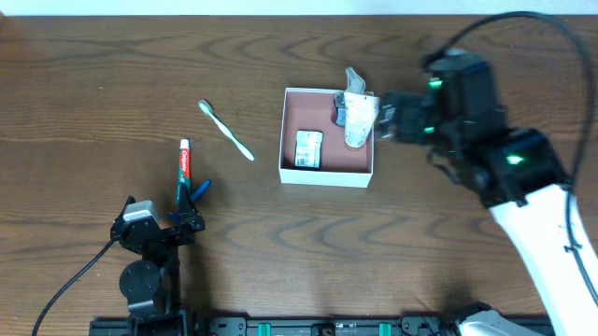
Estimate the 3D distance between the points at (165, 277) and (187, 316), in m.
0.082
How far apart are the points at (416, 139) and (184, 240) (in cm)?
41.5
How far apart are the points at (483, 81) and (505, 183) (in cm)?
11.0
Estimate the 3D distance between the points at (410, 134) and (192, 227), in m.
0.396
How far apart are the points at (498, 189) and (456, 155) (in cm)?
6.2
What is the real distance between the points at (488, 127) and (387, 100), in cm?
15.6
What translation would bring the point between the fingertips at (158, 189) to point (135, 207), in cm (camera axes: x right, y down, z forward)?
-4.1, 3.1, -0.2
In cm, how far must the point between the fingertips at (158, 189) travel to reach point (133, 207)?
5.4
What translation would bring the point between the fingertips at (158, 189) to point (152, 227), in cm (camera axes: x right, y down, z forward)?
1.1, 5.8, -6.3
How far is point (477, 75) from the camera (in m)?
0.440
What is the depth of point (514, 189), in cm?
41.3
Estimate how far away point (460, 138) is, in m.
0.485
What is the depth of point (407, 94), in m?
0.573
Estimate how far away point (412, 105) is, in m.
0.574
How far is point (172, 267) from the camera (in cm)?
68.1
